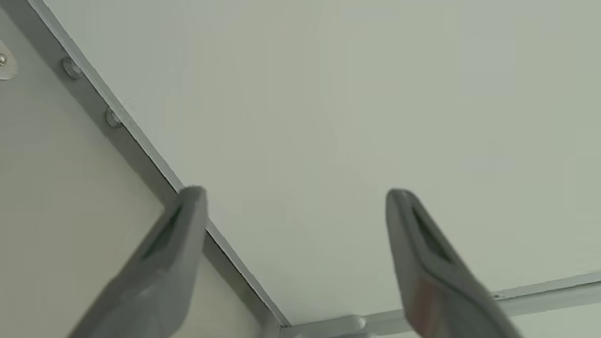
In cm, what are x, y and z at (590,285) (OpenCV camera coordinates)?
(51.5, 20.6, 79.8)

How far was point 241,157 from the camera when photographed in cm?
69.5

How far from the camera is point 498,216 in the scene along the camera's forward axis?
0.71 m

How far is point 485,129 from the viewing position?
24.51 inches

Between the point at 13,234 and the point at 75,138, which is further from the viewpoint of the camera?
the point at 75,138

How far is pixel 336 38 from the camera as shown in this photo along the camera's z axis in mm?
566

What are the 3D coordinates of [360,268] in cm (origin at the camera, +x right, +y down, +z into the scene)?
(11.2, 18.3, 82.4)

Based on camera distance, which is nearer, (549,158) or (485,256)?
(549,158)

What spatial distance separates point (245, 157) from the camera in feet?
2.28

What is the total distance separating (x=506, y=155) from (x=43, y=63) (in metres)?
0.69

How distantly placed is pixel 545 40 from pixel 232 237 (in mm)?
564

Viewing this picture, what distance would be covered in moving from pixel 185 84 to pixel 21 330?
1.218 feet

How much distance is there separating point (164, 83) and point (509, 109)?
0.47 meters

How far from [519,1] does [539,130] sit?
185 millimetres

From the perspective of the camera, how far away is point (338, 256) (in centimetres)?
80.8

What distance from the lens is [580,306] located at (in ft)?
2.71

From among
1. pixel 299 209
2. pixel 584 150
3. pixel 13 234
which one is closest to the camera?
pixel 13 234

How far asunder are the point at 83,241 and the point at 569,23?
2.226ft

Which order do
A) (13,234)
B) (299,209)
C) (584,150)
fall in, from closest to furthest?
(13,234)
(584,150)
(299,209)

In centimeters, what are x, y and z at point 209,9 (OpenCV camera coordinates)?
(-11.3, -20.0, 56.0)

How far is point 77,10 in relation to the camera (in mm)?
577

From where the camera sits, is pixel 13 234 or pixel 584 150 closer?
pixel 13 234

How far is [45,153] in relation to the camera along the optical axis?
60.7 cm
